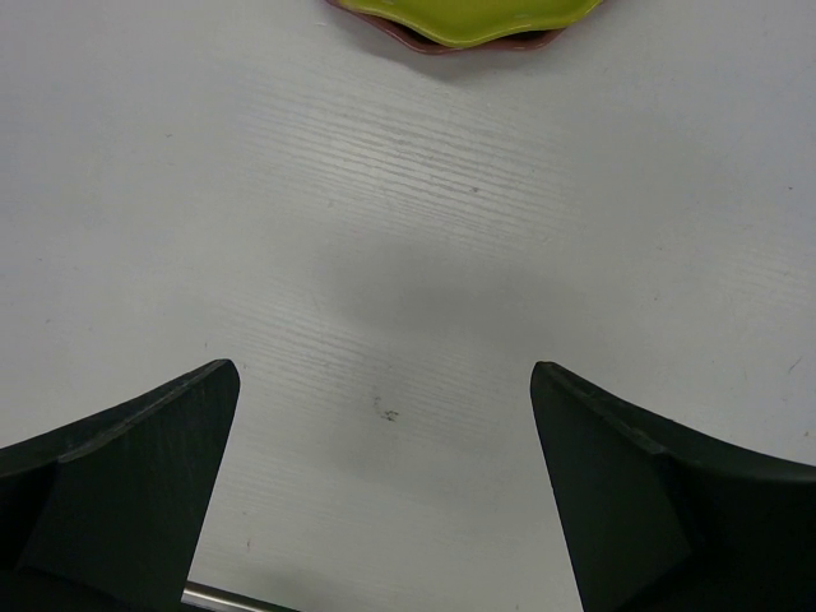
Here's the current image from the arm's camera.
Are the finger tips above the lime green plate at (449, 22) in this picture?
Nope
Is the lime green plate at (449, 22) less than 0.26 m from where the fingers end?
Yep
